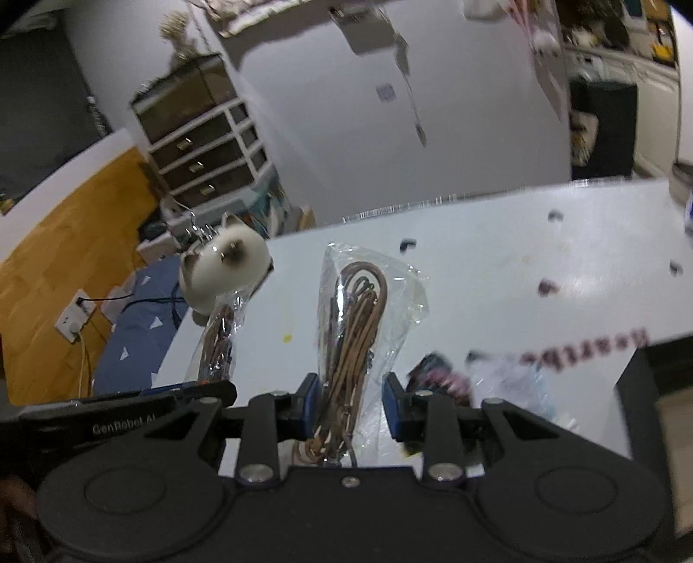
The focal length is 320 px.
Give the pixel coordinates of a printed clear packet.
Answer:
[510,384]

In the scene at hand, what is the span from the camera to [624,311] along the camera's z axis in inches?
11.28

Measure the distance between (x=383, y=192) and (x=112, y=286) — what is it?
41.68 inches

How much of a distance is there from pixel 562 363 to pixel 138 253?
129.2 centimetres

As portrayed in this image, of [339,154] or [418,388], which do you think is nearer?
[418,388]

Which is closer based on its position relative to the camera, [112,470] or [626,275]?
[112,470]

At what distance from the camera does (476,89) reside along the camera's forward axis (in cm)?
84.7

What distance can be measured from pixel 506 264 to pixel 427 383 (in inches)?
9.17

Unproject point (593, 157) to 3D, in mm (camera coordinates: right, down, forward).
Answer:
(971, -578, 940)

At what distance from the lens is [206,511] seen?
0.136 ft

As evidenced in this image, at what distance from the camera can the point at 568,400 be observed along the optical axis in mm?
252

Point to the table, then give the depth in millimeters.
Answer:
[498, 268], 404 millimeters

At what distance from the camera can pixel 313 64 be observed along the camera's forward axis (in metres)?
0.84

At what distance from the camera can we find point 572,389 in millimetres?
258

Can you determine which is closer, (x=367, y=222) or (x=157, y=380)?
(x=157, y=380)

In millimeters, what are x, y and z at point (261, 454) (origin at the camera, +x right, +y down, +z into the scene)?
(-20, 33, 62)

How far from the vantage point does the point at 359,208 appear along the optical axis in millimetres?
1220

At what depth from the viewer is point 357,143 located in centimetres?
104.3

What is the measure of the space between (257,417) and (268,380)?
12.94 inches
